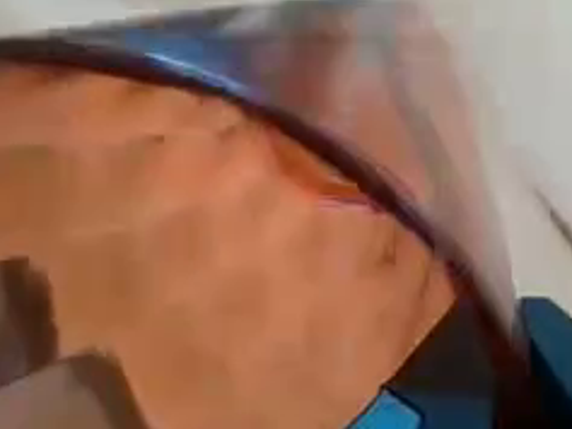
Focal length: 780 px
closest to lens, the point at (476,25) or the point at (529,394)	the point at (529,394)
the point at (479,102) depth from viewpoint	31.2 centimetres
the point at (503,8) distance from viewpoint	29.8 centimetres
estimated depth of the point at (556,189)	31.5 centimetres
